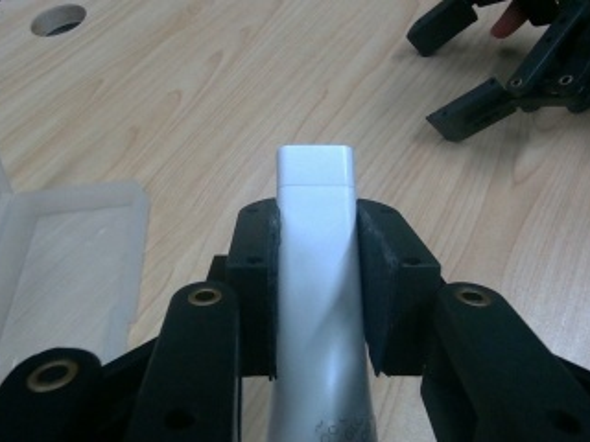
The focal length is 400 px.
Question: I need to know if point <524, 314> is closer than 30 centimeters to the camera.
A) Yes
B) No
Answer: A

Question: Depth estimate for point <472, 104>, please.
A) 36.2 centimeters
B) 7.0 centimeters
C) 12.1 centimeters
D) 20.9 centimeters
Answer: D

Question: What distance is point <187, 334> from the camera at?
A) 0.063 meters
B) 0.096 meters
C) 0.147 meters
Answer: A

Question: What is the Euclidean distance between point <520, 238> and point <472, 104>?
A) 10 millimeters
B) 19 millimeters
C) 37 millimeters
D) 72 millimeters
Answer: D

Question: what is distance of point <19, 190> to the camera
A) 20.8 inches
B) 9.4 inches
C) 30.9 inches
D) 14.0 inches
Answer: B

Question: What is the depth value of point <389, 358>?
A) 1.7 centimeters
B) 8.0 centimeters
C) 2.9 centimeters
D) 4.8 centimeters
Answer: B

